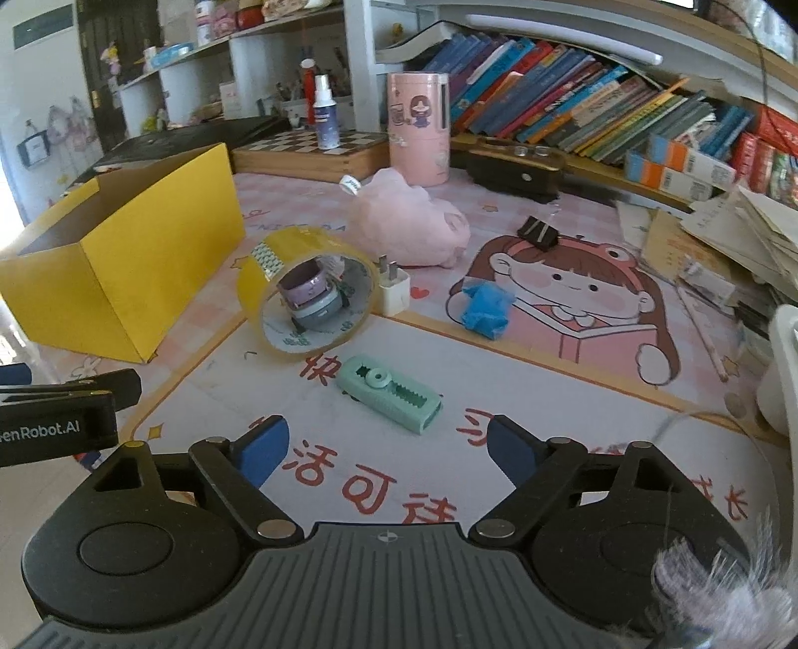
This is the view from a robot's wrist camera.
The white plug at [394, 292] and the open yellow cardboard box at [120, 260] are 21.2 centimetres apart.
The real-world distance between the chessboard box at [314, 153] and the dark case at [514, 165] is approximately 28.5 centimetres.
Straight-line distance, the mint green cutter at [389, 395] to the yellow tape roll at [307, 292]: 9.2 centimetres.
Depth comparison of the yellow tape roll at [307, 292] and the spray bottle at [324, 118]: the farther is the spray bottle.
Edge to edge, the mint green cutter at [389, 395] spans 2.7 centimetres.
